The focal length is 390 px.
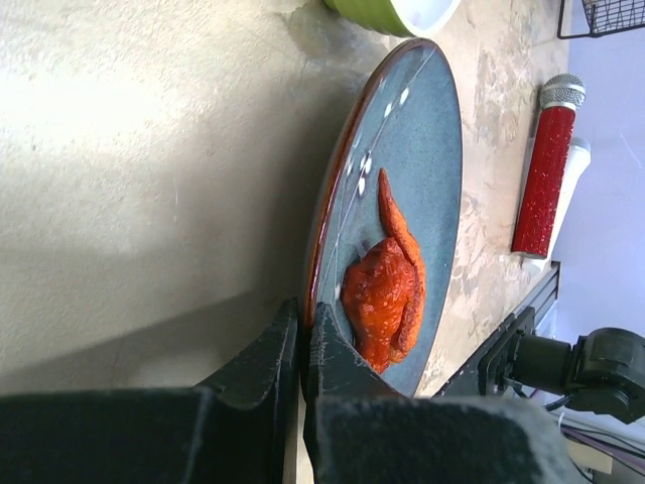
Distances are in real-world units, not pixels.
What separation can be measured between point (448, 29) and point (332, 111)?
15.5 cm

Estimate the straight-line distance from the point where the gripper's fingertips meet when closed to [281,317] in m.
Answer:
0.026

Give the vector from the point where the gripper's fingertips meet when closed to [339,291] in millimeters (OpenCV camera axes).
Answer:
(13, -4, 23)

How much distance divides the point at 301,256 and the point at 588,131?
0.644 metres

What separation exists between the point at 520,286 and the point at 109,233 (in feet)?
1.743

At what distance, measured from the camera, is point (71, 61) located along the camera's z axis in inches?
4.41

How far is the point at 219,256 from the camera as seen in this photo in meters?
0.158

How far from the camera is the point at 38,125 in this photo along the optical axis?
0.108 metres

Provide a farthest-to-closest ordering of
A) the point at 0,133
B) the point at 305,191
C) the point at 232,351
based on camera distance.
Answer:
the point at 305,191 > the point at 232,351 > the point at 0,133

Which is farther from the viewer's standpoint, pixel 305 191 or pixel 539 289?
pixel 539 289

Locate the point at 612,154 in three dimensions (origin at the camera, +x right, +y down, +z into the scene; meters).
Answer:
(0.451, -0.144, 0.619)

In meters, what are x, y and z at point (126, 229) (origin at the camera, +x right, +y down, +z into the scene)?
(-0.067, -0.005, 0.129)

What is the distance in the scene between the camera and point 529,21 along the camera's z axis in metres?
0.437

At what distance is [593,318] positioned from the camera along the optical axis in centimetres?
68.9

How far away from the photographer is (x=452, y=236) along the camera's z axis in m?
0.290

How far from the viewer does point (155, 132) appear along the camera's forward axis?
0.133m

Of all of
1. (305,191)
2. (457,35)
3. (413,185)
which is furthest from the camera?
(457,35)

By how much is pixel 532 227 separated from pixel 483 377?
0.602 ft

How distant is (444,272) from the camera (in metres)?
0.290

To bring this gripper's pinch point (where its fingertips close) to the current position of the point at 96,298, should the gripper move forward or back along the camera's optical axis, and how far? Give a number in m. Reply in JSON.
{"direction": "back", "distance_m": 0.024}

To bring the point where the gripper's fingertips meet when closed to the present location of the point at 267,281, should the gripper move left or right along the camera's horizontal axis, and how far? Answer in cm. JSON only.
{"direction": "left", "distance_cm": 2.0}

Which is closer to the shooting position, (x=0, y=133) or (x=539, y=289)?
(x=0, y=133)

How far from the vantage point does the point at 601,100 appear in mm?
613

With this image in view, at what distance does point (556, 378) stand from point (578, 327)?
329 millimetres

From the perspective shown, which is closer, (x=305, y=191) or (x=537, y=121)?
(x=305, y=191)

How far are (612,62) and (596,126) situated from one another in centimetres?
9.5

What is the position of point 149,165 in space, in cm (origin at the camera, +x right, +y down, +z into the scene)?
(-6.1, -2.7, 13.3)
